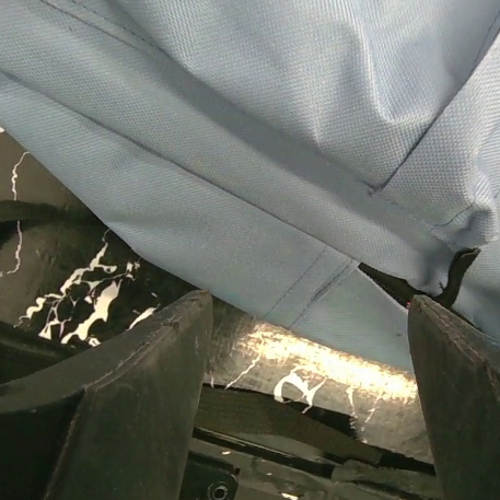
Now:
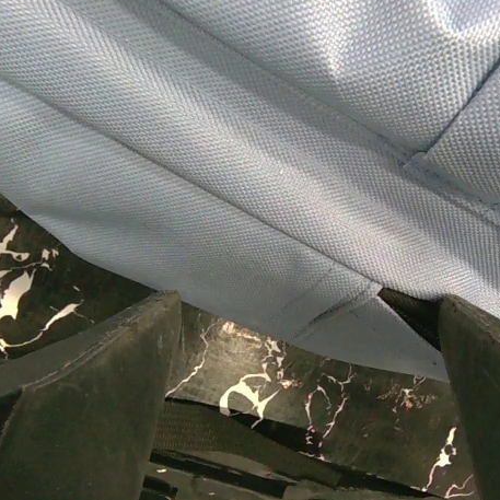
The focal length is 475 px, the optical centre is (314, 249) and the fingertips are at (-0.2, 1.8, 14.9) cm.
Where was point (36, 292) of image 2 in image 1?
[122, 299]
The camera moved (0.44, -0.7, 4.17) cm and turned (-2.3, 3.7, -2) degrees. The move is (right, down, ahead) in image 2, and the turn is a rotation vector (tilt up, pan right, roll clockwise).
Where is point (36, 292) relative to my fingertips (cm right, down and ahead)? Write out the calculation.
Same point in image 1: (122, 299)
Lens distortion: small
Without the rotation = (122, 299) rotated by (2.3, -3.7, 2) degrees = (85, 274)
Parallax in x = 85 − 36 = 49 px
Pixels from centre = 85 − 314 = -229 px
Depth = (focal length × move right − pixels from centre × move ahead) / parallax = (475 × 0.44 − (-229) × 4.17) / 49 = (209 − (-954.93)) / 49 = 1163.93 / 49 = 23.8 cm
Right of the camera = (x − centre x) × depth / focal length = (36 − 314) × 23.8 / 475 = -13.9 cm
Down from the camera = (y − centre y) × depth / focal length = (292 − 249) × 23.8 / 475 = 2.2 cm
Offset = (right, down, depth) − fingertips = (-13.9, 2.2, 23.8) − (-0.2, 1.8, 14.9) = (-13.7, 0.4, 8.9) cm
Between the fingers? no
